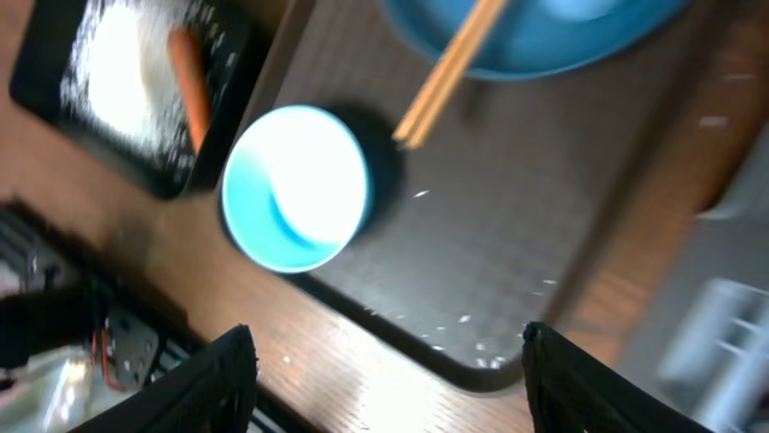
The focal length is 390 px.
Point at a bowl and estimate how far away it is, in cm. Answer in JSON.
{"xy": [294, 184], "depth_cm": 33.8}
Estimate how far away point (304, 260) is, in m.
0.30
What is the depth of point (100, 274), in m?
0.41
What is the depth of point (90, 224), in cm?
42.9
